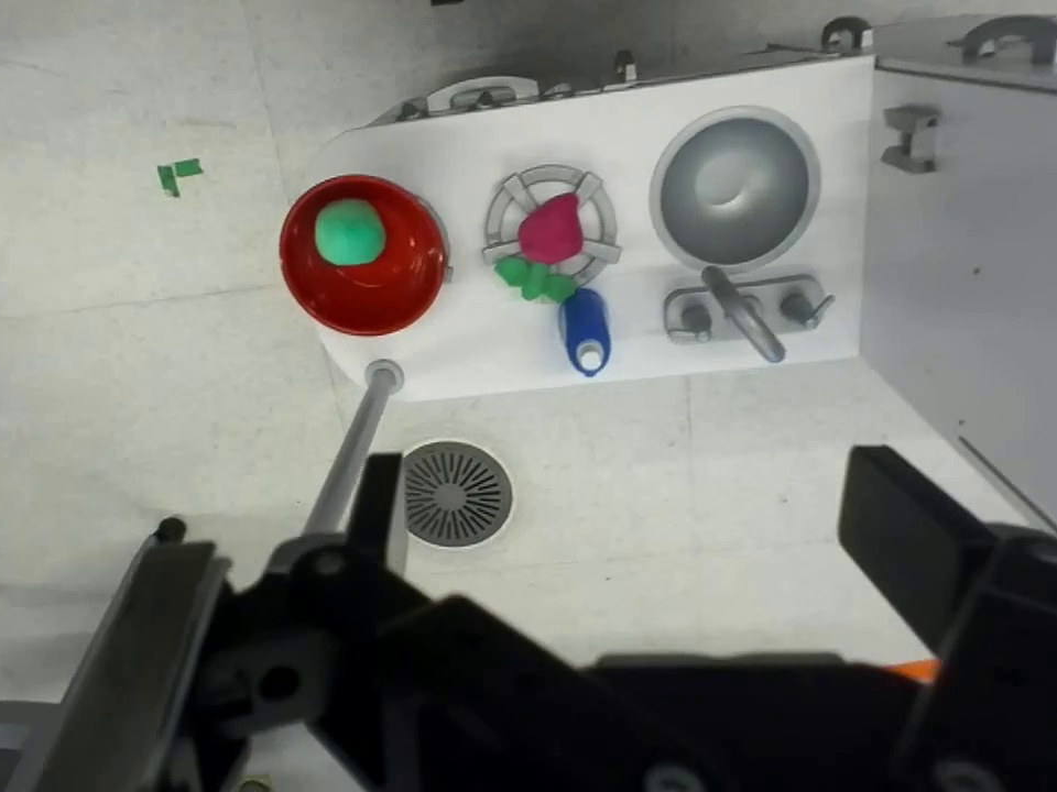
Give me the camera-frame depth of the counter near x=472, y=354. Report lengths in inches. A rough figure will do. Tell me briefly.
The counter near x=472, y=354 sits 34 in from the camera.
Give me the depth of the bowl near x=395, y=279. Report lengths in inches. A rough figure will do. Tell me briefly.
The bowl near x=395, y=279 sits 32 in from the camera.
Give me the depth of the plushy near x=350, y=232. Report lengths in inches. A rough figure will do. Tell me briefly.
The plushy near x=350, y=232 sits 29 in from the camera.
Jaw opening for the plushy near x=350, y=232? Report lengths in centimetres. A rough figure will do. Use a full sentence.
The real-world width of the plushy near x=350, y=232 is close to 7 cm.
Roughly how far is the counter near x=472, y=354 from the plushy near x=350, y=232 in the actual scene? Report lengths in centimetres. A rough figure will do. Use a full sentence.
A string stretched from the counter near x=472, y=354 to the plushy near x=350, y=232 would measure 20 cm.
